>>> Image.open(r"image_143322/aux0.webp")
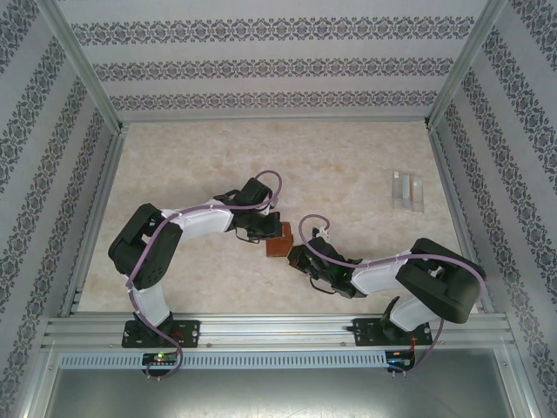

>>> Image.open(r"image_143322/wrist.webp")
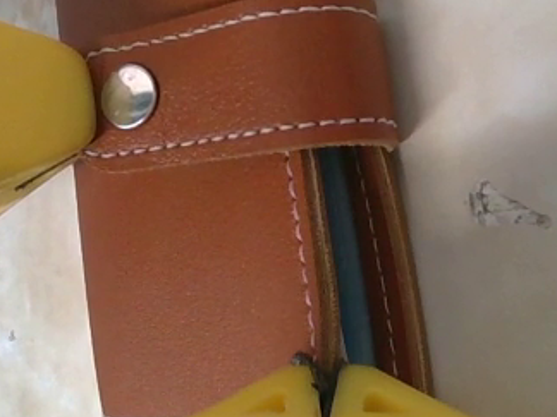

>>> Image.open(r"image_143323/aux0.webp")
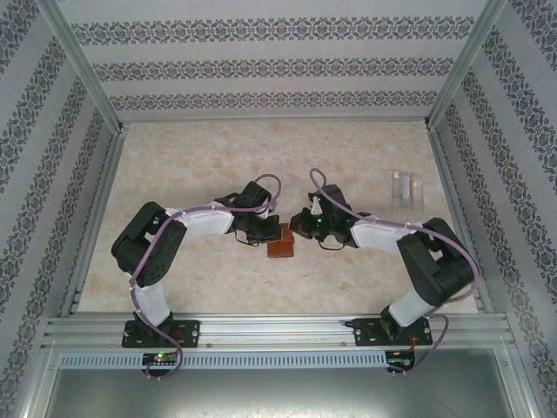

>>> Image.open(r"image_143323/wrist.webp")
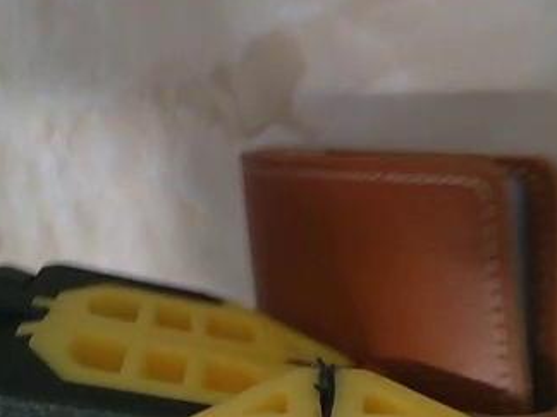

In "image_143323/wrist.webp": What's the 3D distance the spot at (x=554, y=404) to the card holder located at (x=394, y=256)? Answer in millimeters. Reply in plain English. Measured in 3D, the distance from the spot at (x=554, y=404) to the card holder located at (x=394, y=256) is 37 mm.
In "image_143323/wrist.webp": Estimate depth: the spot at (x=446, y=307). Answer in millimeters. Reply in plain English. The camera is separated from the spot at (x=446, y=307) by 120 mm.
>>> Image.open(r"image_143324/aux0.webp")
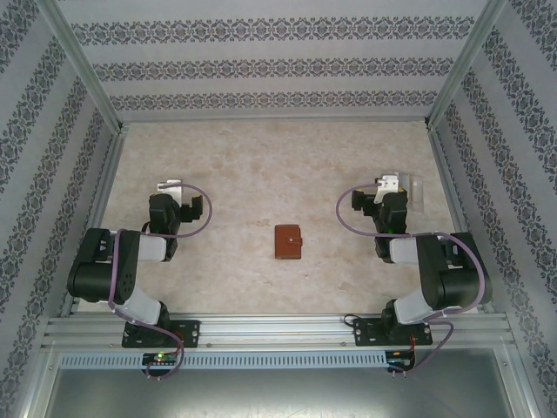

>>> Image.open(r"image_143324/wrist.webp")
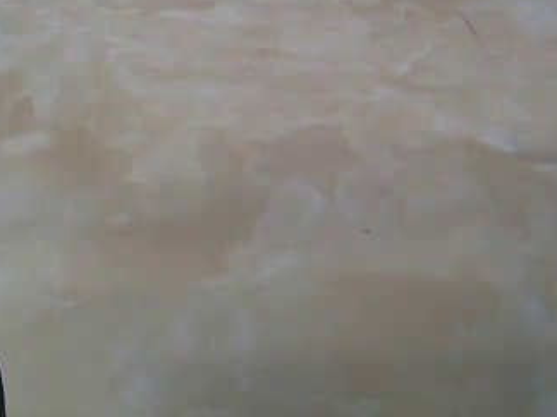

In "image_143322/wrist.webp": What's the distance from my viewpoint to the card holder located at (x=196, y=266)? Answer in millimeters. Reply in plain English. From where the picture was taken, the card holder located at (x=196, y=266) is about 114 mm away.
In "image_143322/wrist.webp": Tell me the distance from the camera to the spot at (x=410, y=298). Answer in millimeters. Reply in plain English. Measured from the camera, the spot at (x=410, y=298) is 98 mm away.
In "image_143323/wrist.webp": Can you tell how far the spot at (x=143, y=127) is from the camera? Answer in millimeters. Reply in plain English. The depth at the spot at (x=143, y=127) is 227 mm.
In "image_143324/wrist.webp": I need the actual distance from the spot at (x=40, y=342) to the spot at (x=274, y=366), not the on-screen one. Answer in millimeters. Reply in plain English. The spot at (x=40, y=342) and the spot at (x=274, y=366) are 68 mm apart.
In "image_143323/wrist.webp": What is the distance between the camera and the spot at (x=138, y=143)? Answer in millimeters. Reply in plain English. The spot at (x=138, y=143) sits 232 mm from the camera.
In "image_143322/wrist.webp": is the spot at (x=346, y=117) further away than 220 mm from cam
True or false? False.
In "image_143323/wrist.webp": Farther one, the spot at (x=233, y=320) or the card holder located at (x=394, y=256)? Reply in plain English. Out of the spot at (x=233, y=320) and the card holder located at (x=394, y=256), the one further from the camera is the spot at (x=233, y=320).
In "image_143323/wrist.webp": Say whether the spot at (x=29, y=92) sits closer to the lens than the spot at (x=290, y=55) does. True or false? False.
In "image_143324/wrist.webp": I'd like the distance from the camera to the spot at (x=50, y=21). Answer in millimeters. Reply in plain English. The z-distance from the camera to the spot at (x=50, y=21) is 304 mm.
